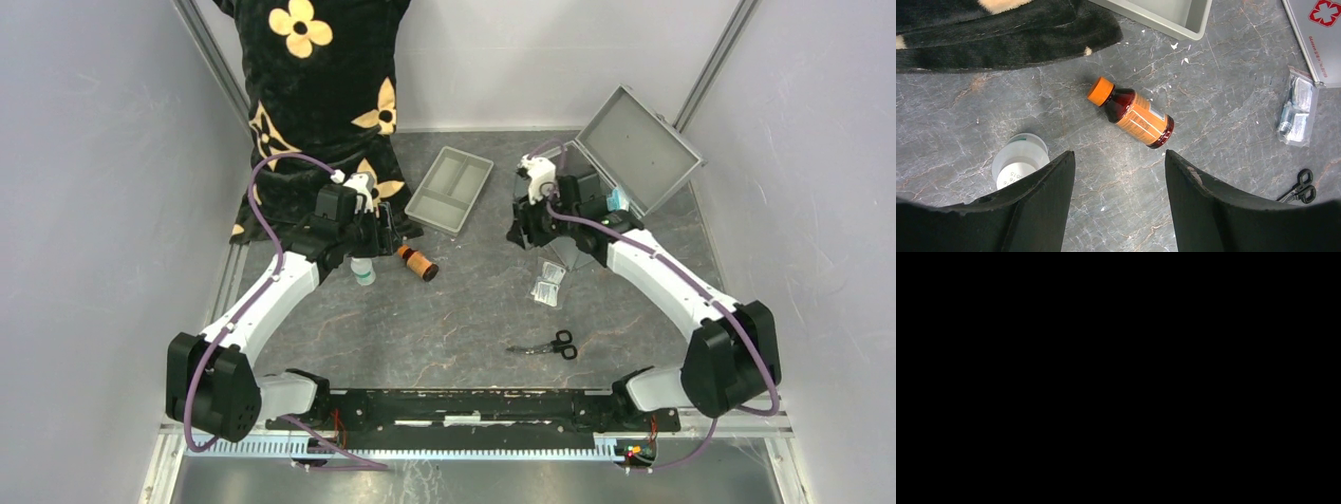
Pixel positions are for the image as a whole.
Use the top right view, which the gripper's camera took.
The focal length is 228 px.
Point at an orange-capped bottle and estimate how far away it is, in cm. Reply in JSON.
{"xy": [1134, 112], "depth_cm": 23.8}
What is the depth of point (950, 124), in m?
0.224
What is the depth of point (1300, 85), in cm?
36.2
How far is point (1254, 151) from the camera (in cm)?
35.7
